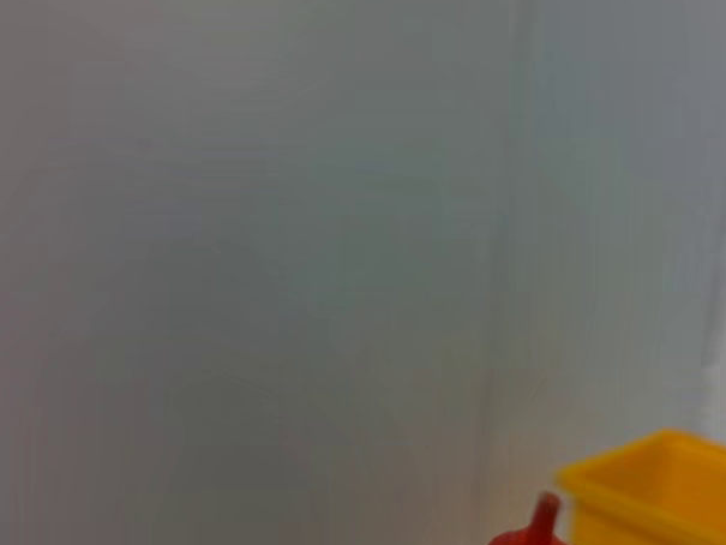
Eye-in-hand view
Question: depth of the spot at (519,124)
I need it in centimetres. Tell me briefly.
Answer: The spot at (519,124) is at a depth of 64.4cm.

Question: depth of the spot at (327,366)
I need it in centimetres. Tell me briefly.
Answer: The spot at (327,366) is at a depth of 46.1cm.

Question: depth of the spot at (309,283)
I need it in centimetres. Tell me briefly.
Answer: The spot at (309,283) is at a depth of 43.7cm.

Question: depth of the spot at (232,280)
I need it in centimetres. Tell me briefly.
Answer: The spot at (232,280) is at a depth of 38.6cm.

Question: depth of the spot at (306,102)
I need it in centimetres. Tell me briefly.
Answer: The spot at (306,102) is at a depth of 41.8cm.

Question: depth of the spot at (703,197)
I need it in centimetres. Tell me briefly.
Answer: The spot at (703,197) is at a depth of 73.8cm.

